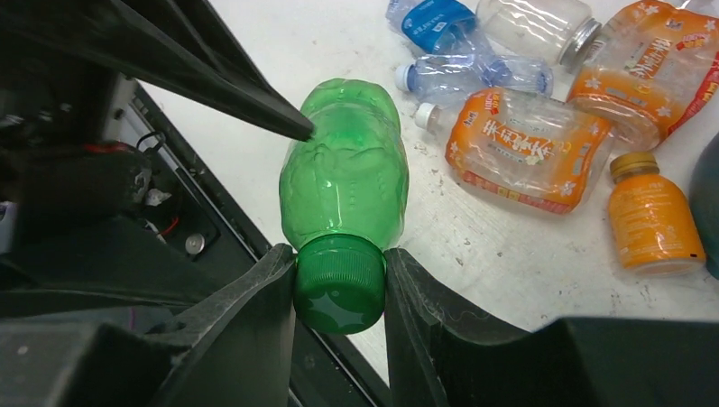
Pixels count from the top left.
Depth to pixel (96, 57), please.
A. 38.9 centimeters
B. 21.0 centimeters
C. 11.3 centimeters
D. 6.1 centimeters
C.
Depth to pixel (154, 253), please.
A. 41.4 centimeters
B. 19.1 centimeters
B.
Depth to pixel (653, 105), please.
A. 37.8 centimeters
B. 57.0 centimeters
A.
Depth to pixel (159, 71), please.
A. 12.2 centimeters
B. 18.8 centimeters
A.
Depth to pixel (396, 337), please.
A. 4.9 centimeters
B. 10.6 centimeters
B.
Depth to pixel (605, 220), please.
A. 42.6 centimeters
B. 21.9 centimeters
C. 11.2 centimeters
A.
